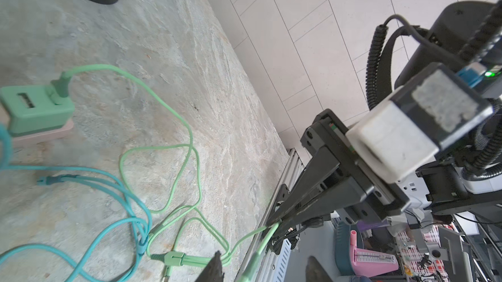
<question>Relative to my fingertips, how far to the side is the green plug at <40, 107> in millimeters? A rough figure will do.</question>
<answer>189 millimetres left</answer>
<question>how much further forward from the jaw tips to the green plug at <40, 107>
Answer in millimeters. A rough figure will do.</question>
<answer>98 millimetres</answer>
<question>up/down in my cam frame to face the green plug at <40, 107></question>
<answer>up</answer>
